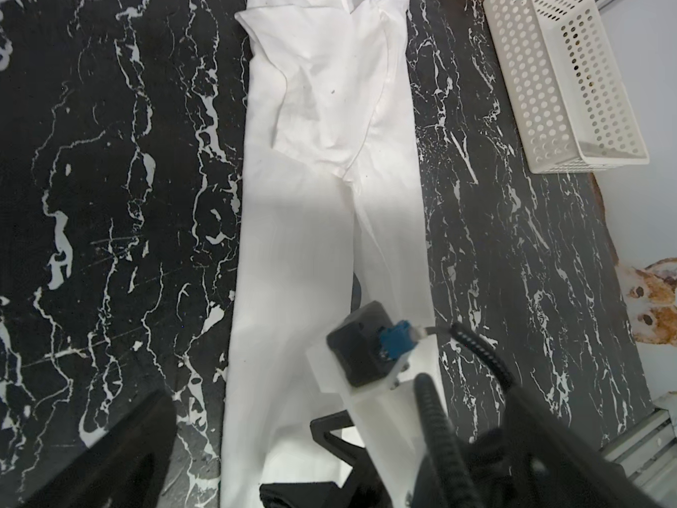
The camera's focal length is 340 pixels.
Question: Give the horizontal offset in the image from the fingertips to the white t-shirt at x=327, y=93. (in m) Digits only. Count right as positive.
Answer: -0.014

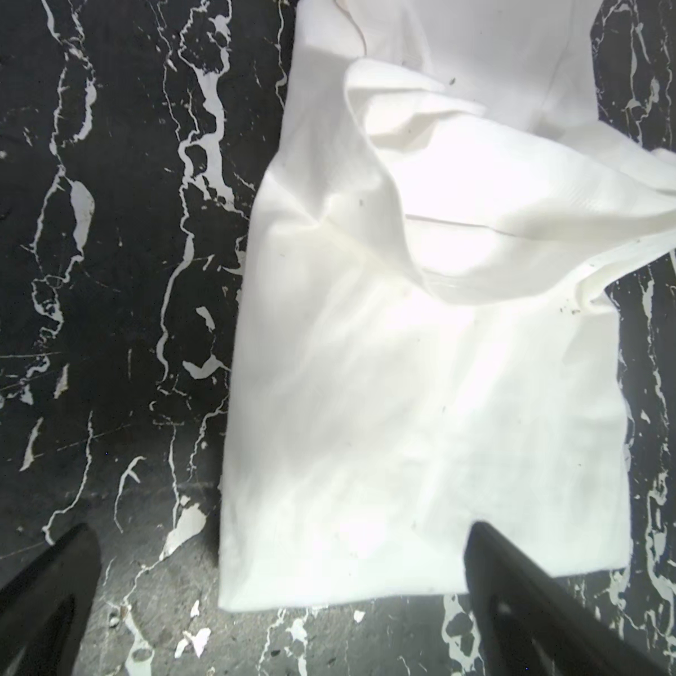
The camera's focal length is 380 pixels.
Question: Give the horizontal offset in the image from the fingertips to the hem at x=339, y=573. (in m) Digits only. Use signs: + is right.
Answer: 0.023

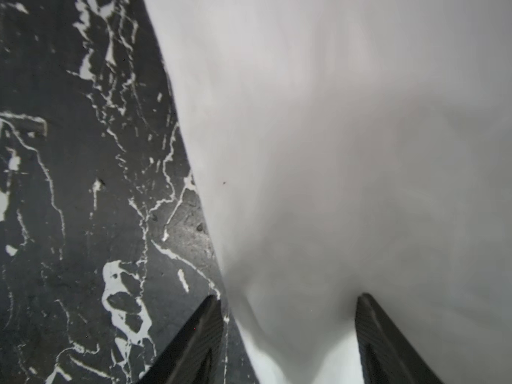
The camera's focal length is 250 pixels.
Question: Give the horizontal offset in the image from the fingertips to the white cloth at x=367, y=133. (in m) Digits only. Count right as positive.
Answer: 0.025

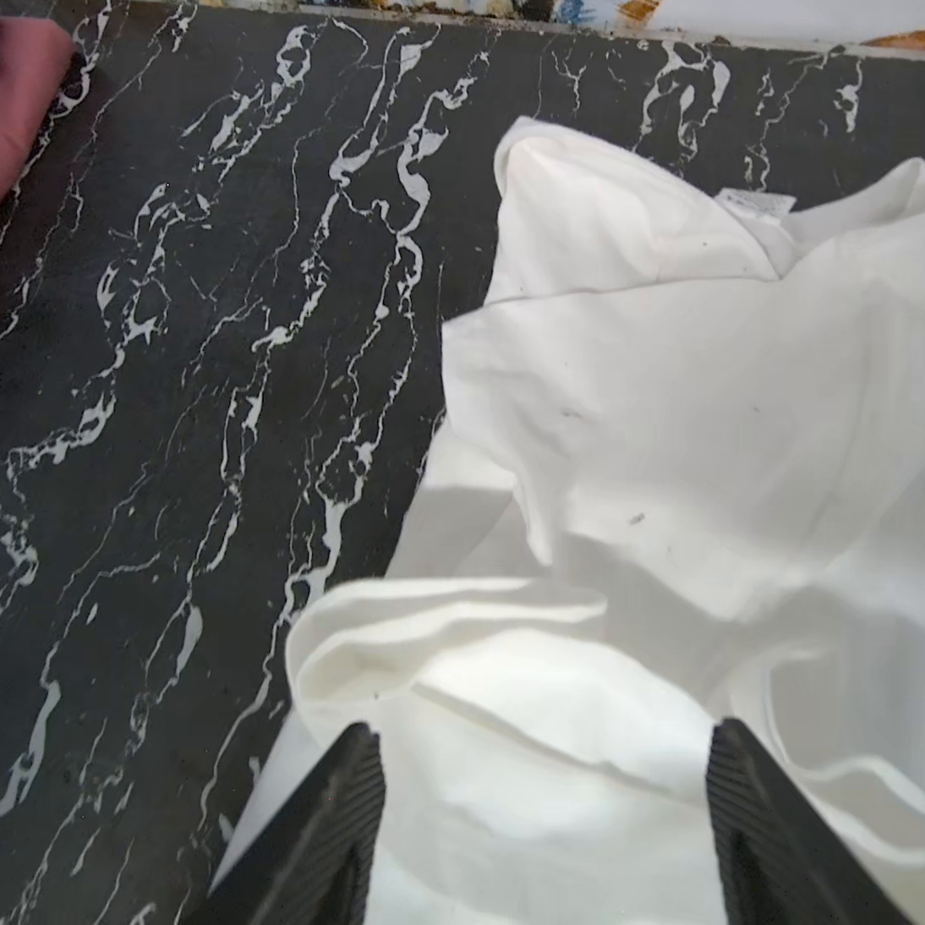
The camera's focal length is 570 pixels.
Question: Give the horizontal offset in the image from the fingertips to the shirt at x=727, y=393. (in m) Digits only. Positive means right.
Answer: 0.075

